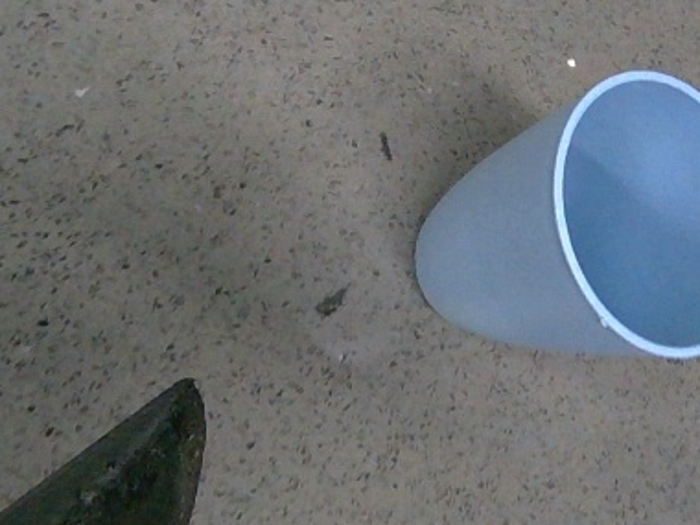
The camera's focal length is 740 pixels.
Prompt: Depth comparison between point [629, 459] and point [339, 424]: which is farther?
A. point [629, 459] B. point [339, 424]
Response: A. point [629, 459]

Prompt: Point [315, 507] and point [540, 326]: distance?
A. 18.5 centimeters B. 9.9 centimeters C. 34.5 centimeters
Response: B. 9.9 centimeters

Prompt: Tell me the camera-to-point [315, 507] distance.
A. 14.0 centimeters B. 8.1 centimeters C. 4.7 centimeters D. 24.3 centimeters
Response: D. 24.3 centimeters

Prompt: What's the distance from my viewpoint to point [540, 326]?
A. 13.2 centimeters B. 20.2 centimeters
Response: B. 20.2 centimeters

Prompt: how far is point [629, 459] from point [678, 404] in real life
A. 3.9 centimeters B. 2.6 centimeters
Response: A. 3.9 centimeters

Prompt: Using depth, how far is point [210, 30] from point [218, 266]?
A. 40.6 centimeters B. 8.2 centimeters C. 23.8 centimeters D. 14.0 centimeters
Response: B. 8.2 centimeters

